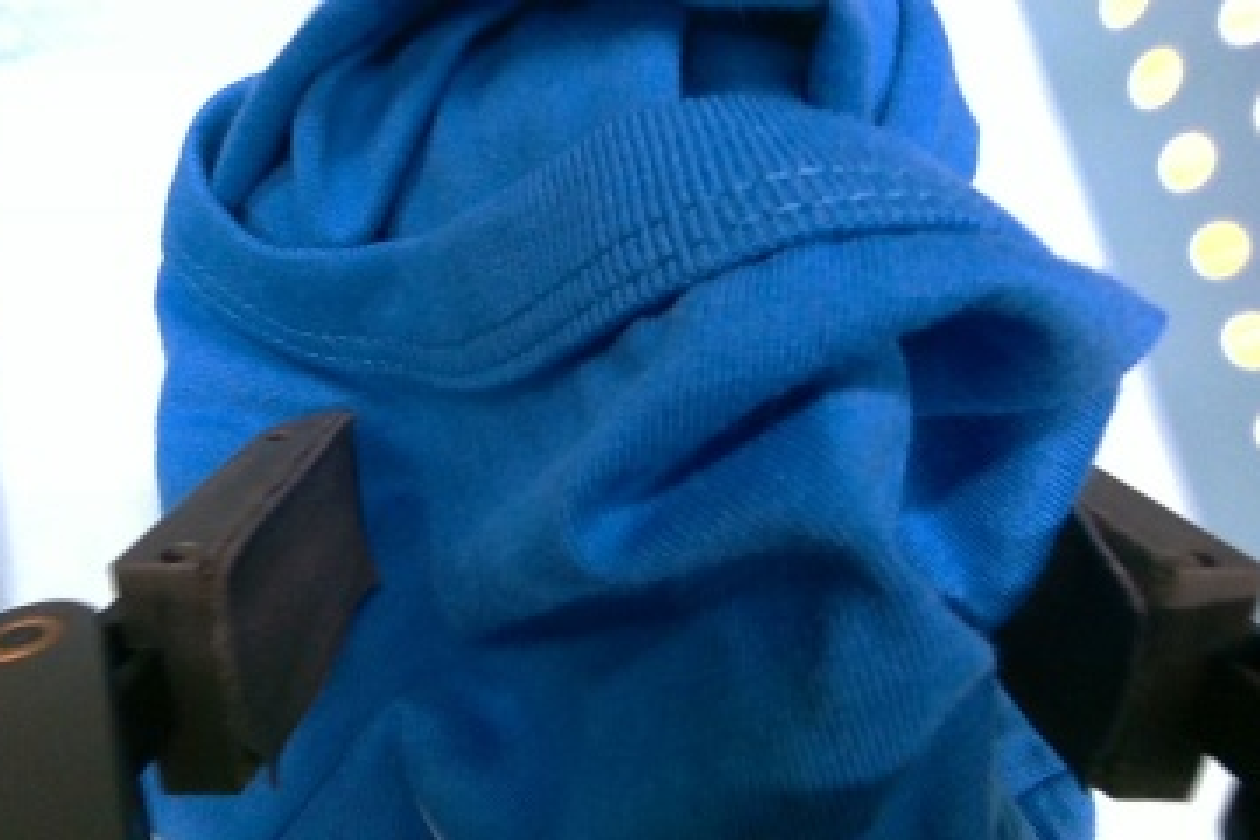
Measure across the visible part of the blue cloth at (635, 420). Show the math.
Actual size: about 9.7 cm
Edge pixels: (162, 420), (1104, 420)
Size in the image = 1104 - 162 = 942 px
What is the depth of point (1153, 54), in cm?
12.3
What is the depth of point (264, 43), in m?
0.134
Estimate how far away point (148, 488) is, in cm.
11.9
